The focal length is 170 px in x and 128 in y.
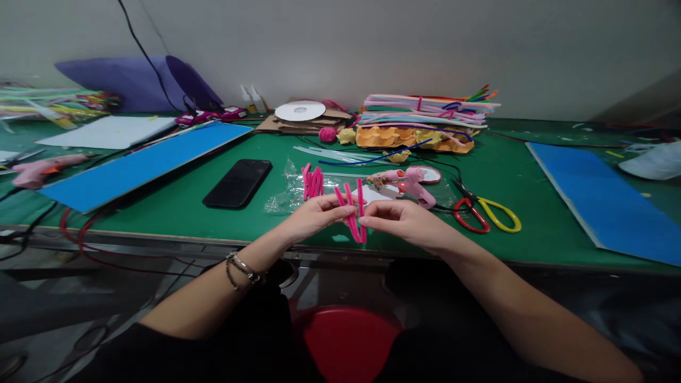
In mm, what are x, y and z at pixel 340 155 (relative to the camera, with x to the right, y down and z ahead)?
(13, -116, 424)

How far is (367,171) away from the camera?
396 millimetres

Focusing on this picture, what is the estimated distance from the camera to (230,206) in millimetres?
310

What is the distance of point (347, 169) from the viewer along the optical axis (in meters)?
0.397

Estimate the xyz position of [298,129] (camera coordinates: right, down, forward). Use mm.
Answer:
(-109, -237, 495)

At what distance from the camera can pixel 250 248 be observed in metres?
0.206

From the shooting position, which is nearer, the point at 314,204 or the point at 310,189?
the point at 314,204

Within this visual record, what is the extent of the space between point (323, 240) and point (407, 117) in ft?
1.485

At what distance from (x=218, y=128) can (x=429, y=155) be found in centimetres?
60.7

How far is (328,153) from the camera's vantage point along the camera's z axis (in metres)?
0.430

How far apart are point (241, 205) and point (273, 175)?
0.348 feet

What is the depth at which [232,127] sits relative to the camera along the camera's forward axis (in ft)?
1.655

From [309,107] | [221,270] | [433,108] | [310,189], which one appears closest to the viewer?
[221,270]

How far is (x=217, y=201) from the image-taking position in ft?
1.031

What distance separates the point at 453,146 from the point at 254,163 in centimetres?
49.5

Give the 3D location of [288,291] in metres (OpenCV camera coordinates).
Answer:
(-0.225, 0.648, 0.816)

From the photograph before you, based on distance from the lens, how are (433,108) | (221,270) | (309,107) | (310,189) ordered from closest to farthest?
(221,270)
(310,189)
(433,108)
(309,107)

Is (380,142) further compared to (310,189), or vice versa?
(380,142)

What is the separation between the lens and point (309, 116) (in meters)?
0.481

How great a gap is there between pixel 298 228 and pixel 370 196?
0.599 ft

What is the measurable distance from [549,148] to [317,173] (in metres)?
0.651

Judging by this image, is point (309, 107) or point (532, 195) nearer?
point (532, 195)

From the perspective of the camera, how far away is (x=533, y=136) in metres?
0.515
